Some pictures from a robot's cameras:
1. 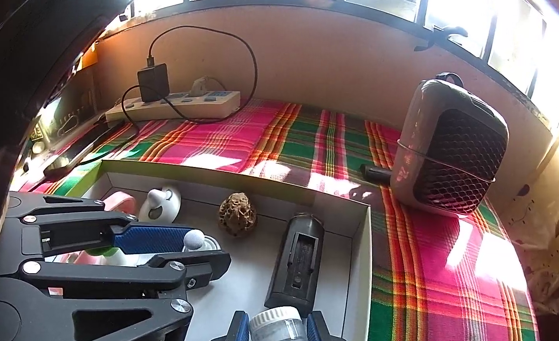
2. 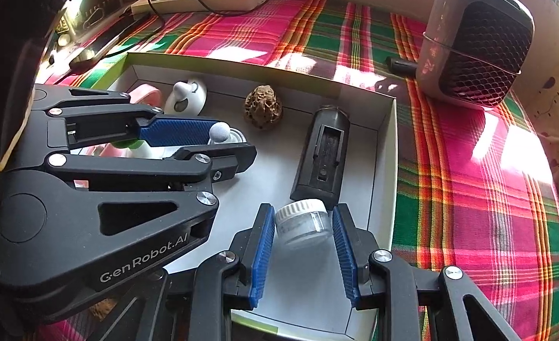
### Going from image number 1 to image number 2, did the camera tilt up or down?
Down.

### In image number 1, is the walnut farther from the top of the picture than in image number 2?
Yes.

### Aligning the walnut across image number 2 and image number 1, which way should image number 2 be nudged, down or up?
Down.

